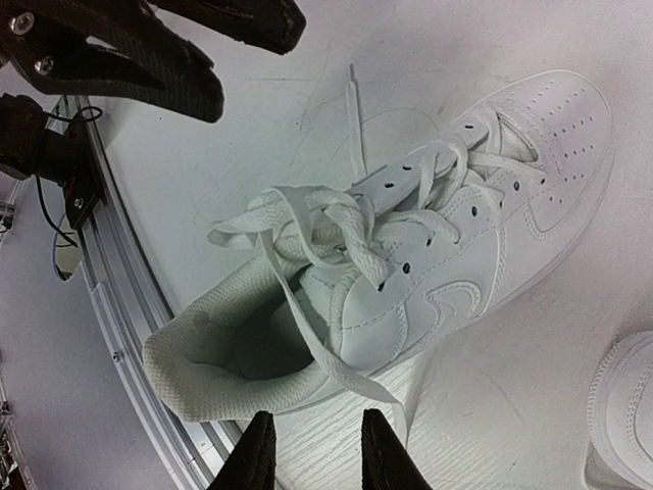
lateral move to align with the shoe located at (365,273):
Right: 0.013 m
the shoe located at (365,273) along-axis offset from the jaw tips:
0.036 m
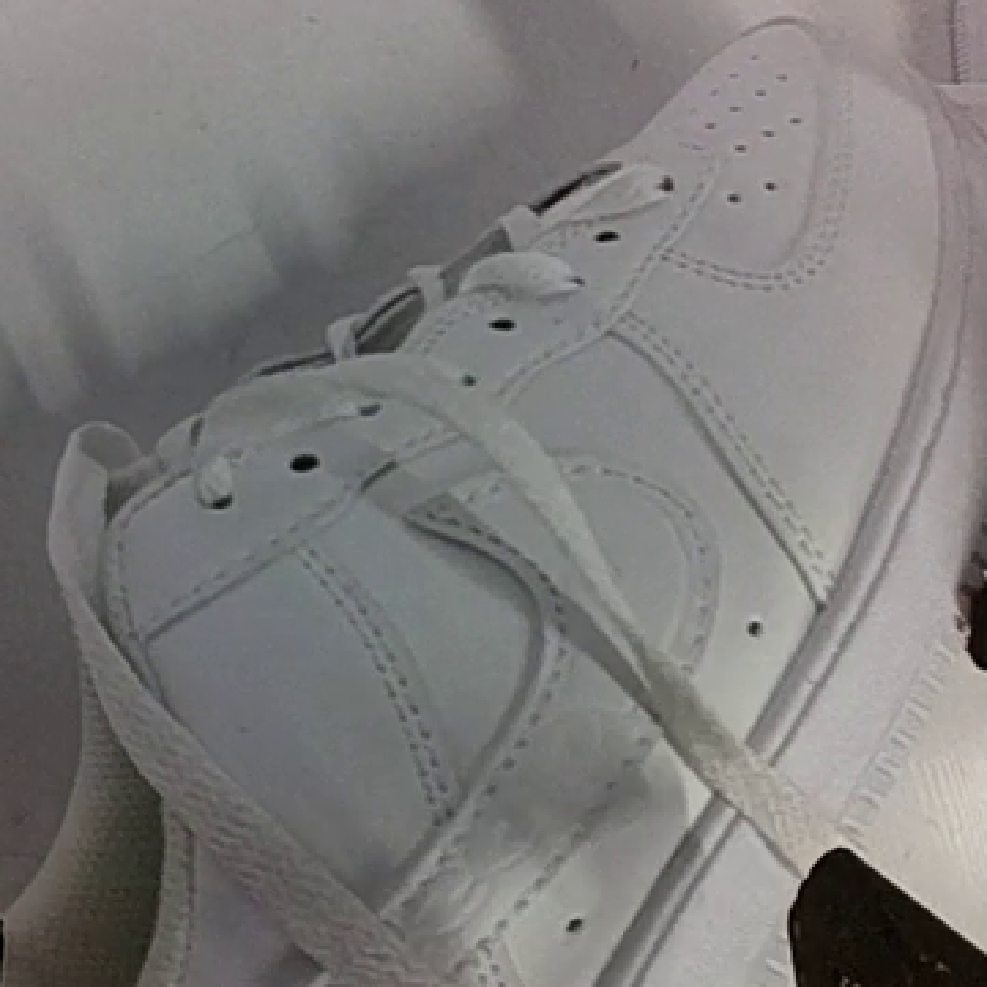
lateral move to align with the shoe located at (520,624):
Right: 0.013 m
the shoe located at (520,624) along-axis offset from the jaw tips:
0.022 m
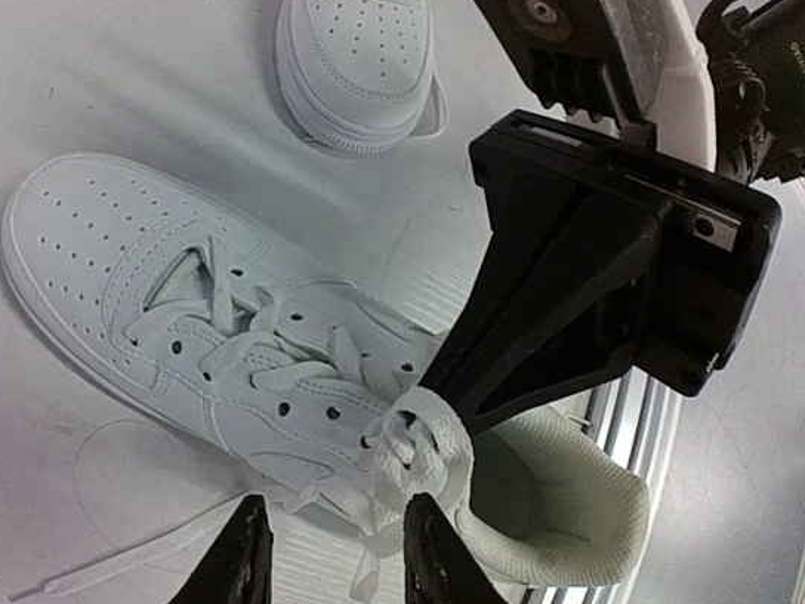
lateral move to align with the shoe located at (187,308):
Left: 0.049 m
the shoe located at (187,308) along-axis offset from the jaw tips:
0.067 m
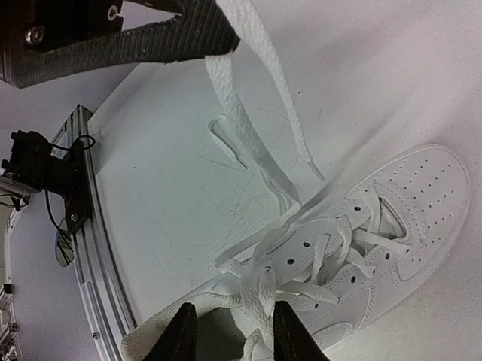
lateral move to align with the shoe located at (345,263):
Right: 0.058 m
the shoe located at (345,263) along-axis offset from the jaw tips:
0.033 m
